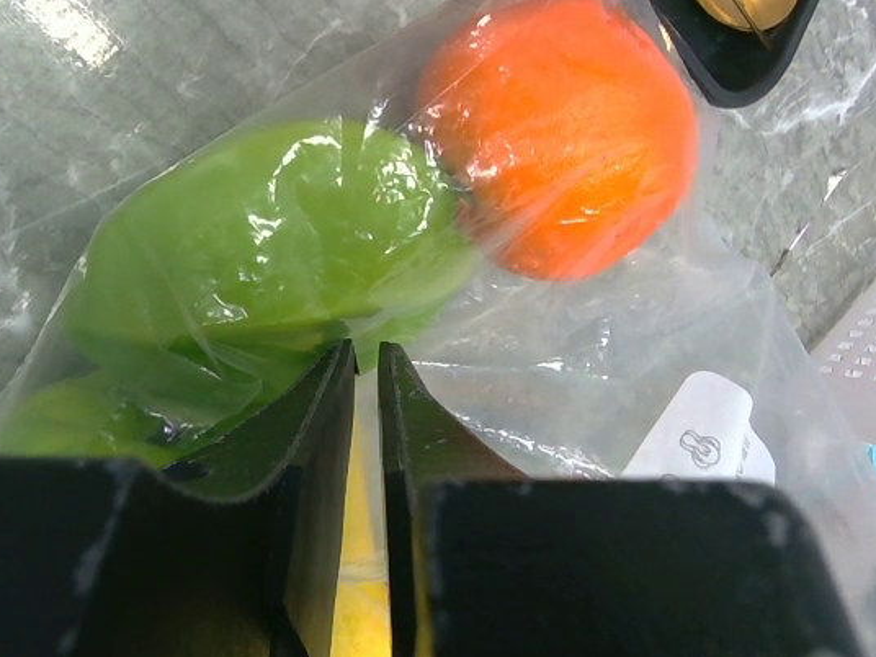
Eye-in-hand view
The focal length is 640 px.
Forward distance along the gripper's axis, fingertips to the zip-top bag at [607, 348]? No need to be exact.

The zip-top bag at [607, 348] is 7cm ahead.

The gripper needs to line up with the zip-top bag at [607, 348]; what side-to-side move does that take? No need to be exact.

Just about 10cm right.

